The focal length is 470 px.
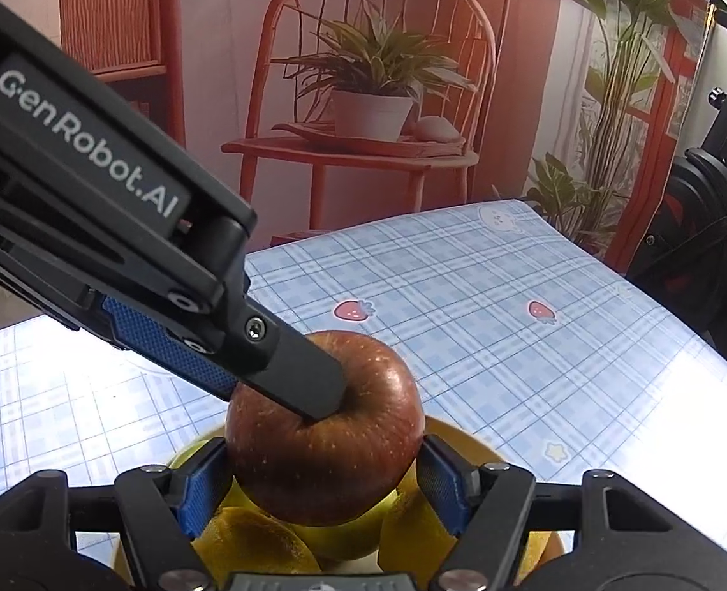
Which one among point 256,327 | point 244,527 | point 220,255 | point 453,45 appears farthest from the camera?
point 453,45

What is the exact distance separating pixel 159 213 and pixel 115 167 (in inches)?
0.44

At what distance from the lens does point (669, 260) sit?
3.316 feet

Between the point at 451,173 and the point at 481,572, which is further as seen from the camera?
the point at 451,173

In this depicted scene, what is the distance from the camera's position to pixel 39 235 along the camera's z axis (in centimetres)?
8.0

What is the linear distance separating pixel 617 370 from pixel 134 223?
13.57 inches

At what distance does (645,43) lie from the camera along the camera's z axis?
0.741m

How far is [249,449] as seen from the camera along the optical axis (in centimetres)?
11.7

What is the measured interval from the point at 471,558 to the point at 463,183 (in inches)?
34.33

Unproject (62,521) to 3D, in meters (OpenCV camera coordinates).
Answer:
(-0.049, 0.037, 0.061)

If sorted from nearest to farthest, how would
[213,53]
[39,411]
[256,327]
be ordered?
[256,327] < [39,411] < [213,53]

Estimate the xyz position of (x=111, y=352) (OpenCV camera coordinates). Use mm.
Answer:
(-161, 35, 275)

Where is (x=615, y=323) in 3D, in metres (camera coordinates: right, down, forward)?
(0.219, 0.020, 0.372)

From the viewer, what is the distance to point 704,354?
0.354m

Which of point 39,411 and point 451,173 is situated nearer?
point 39,411

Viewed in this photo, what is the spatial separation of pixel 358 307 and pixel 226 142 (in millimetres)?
545

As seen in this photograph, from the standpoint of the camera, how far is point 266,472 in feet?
0.379

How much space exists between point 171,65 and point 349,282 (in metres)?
0.550

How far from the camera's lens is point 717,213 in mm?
859

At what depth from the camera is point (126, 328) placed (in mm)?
145

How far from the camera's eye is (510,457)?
9.66 inches

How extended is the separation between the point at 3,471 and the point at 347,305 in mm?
252

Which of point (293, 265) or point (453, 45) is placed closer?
point (293, 265)
